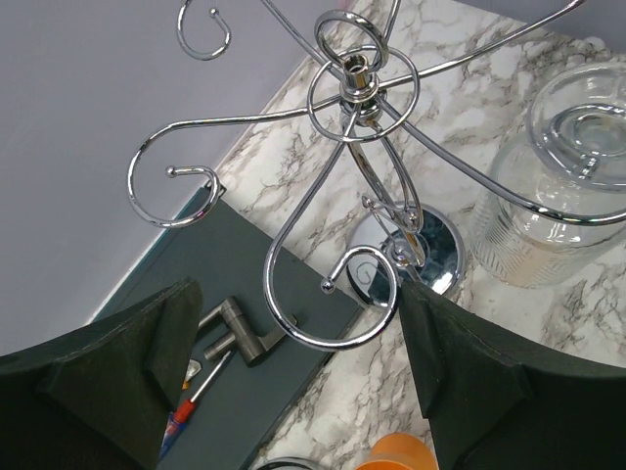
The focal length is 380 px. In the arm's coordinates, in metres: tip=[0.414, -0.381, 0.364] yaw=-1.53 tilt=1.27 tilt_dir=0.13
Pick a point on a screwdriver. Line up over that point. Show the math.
Screwdriver: at (177, 421)
Spot straight below the gripper: (383, 359)
Error right in the picture: about -0.231 m
Error up in the picture: about -0.069 m
Picture right, in the arm's axes = (cos(yaw), sin(yaw)) = (cos(-1.53), sin(-1.53)) = (0.041, -0.999)
Picture up, in the arm's axes = (-sin(yaw), cos(yaw)) = (0.999, 0.041)
Move = error right * picture right + error up * picture up = -0.231 * (0.041, -0.999) + (-0.069) * (0.999, 0.041) = (-0.078, 0.228) m
New position = tip + move = (0.414, -0.381) + (-0.078, 0.228) = (0.336, -0.153) m
Distance to move = sqrt((-0.078)^2 + 0.228^2) = 0.241 m
Already lined up (within 0.02 m)? 0.241 >= 0.02, so no
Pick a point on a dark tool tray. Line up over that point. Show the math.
Dark tool tray: at (220, 252)
Spot straight below the gripper: (383, 359)
Error right in the picture: about -0.202 m
Error up in the picture: about 0.136 m
Picture right, in the arm's axes = (cos(yaw), sin(yaw)) = (cos(-1.53), sin(-1.53)) = (0.041, -0.999)
Picture up, in the arm's axes = (-sin(yaw), cos(yaw)) = (0.999, 0.041)
Move = error right * picture right + error up * picture up = -0.202 * (0.041, -0.999) + 0.136 * (0.999, 0.041) = (0.128, 0.207) m
New position = tip + move = (0.414, -0.381) + (0.128, 0.207) = (0.542, -0.174) m
Distance to move = sqrt(0.128^2 + 0.207^2) = 0.243 m
Already lined up (within 0.02 m)? 0.243 >= 0.02, so no
